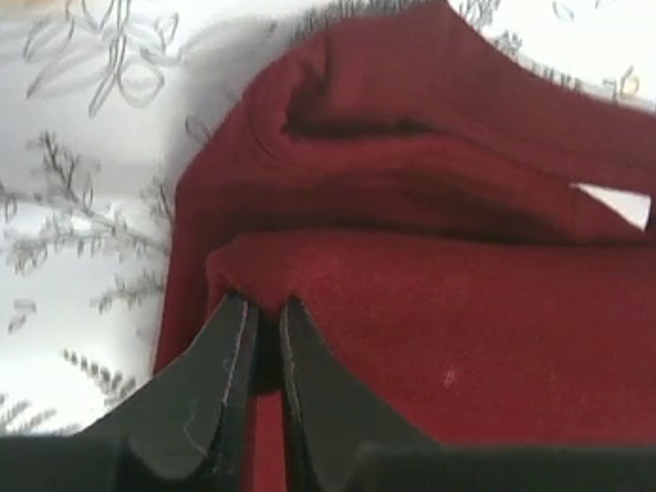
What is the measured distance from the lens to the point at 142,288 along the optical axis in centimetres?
17.7

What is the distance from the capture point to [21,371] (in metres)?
0.179

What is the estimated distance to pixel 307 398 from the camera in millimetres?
91

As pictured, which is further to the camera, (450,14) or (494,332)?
(494,332)

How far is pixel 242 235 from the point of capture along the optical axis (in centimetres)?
14.9

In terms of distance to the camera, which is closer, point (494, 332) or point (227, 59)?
point (227, 59)

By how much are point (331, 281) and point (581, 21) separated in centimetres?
8.6

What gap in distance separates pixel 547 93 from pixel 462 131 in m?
0.028

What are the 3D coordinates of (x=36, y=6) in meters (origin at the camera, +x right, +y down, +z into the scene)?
(-0.052, -0.043, 0.128)

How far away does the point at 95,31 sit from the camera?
13.4cm

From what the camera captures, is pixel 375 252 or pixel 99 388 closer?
pixel 375 252

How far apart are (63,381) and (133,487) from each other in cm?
15.8

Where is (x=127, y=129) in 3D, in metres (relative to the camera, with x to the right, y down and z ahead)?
(-0.041, -0.024, 0.149)

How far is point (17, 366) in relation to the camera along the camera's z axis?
6.99 inches

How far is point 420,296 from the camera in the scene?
16.8cm

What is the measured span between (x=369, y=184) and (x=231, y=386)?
0.259ft

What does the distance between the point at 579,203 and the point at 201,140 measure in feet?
0.326

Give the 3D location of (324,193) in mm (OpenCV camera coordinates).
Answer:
(-1, -11, 162)

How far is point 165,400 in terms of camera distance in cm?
8.8

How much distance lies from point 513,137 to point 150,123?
85mm

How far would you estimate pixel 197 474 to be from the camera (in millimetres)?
65
